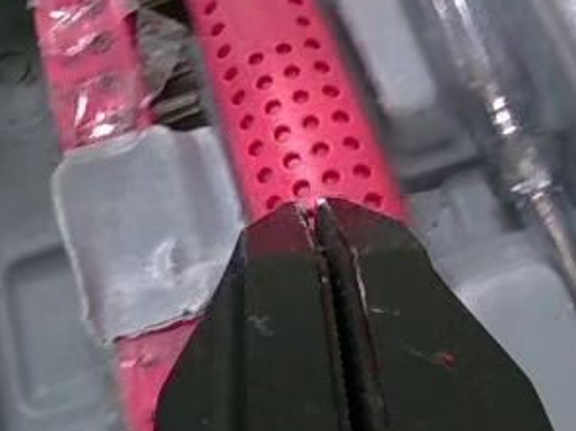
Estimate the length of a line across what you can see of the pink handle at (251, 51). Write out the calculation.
Real size ≈ 2.1 cm
Opposite edges: (205, 69), (325, 23)
Apparent size = √((325 − 205)² + (69 − 23)²) = 129 px
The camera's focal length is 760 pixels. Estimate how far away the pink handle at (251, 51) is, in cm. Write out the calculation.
Depth = focal length × real size / apparent size = 760 × 2.1 / 129 = 12.4 cm
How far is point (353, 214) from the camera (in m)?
0.10
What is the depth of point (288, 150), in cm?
11.4
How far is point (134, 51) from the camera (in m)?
0.13
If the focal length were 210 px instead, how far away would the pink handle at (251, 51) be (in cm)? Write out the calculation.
Depth = focal length × real size / apparent size = 210 × 2.1 / 129 = 3.4 cm
